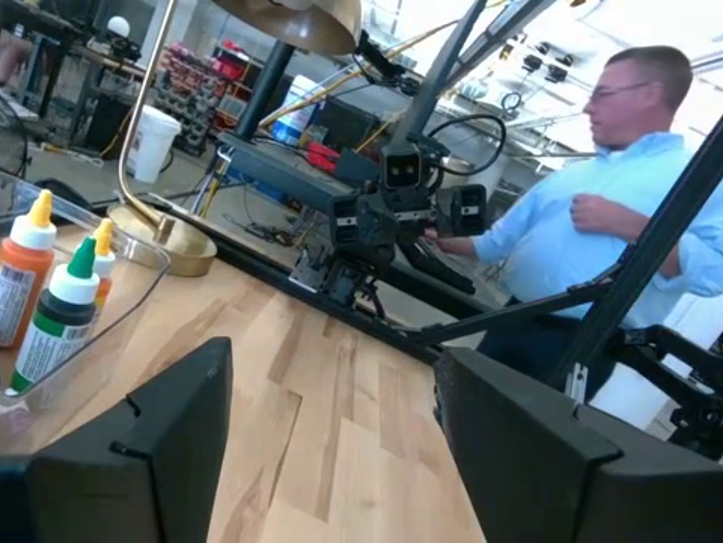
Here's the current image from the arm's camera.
Need the left-right offset of the yellow cap near (41, 210) wrt the fingertips.
[1] right 0.187 metres [2] left 0.187 metres
-> [2]
Gripper needs to go left or right to reach the orange bottle near (24, 258)?
[1] left [2] right
-> [1]
How far to go forward till I'm level with the yellow cap near (41, 210)?
[1] 0.236 metres [2] 0.385 metres
-> [1]
how far forward must the claw go to be level with the orange bottle near (24, 258)
[1] 0.483 metres [2] 0.222 metres [3] 0.102 metres
-> [2]
